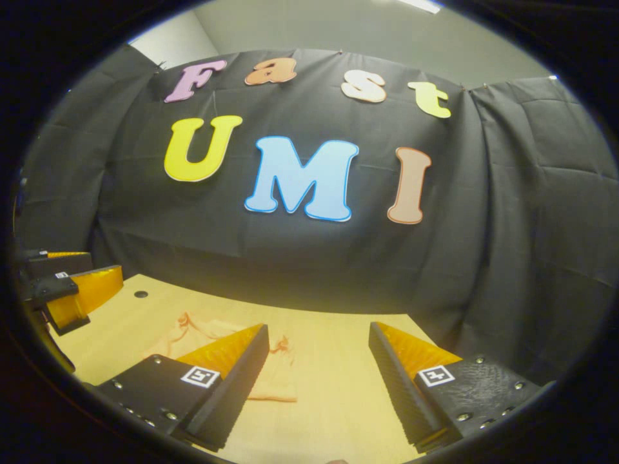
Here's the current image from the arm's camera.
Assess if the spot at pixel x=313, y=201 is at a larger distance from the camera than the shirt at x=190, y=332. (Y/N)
Y.
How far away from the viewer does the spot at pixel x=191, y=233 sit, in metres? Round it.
Roughly 0.64 m.
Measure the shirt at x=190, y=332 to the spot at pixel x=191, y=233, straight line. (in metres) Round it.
Roughly 0.38 m.
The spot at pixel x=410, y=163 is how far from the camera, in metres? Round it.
Roughly 0.61 m.
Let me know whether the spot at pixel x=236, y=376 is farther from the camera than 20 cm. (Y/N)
N.
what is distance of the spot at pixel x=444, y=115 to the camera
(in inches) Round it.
Roughly 24 in.
